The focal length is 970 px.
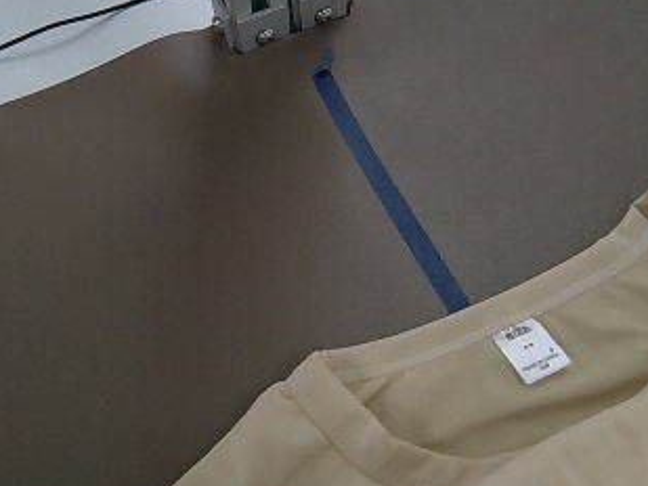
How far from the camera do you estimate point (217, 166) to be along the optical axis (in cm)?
45.8

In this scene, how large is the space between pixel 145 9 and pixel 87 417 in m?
0.373

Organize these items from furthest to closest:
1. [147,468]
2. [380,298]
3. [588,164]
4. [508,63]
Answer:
[508,63] → [588,164] → [380,298] → [147,468]

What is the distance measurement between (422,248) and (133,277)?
12.8cm

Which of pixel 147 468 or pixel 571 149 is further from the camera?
pixel 571 149

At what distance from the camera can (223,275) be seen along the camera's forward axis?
1.392ft

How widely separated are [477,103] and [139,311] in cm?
18.8

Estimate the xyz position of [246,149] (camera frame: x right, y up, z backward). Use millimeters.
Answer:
(-37, 45, -462)

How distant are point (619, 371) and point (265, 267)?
0.150 metres

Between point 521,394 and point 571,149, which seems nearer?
point 521,394

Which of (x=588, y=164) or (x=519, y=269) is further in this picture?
(x=588, y=164)

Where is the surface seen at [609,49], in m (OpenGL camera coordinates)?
(0.137, 0.094, -0.485)

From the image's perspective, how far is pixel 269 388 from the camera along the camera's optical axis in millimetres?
391

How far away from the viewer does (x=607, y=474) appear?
360 millimetres

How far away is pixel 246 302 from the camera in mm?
416

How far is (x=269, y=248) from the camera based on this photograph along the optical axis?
0.431 meters

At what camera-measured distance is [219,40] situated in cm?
50.0

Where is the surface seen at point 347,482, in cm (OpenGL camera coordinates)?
(0.8, -9.1, -36.8)

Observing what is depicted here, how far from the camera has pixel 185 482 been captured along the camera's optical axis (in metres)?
0.370

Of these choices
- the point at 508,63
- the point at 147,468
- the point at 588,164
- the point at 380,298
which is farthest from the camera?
the point at 508,63

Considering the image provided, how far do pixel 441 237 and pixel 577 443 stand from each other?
107 mm

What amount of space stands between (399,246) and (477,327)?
2.00 inches

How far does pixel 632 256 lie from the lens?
42.0cm
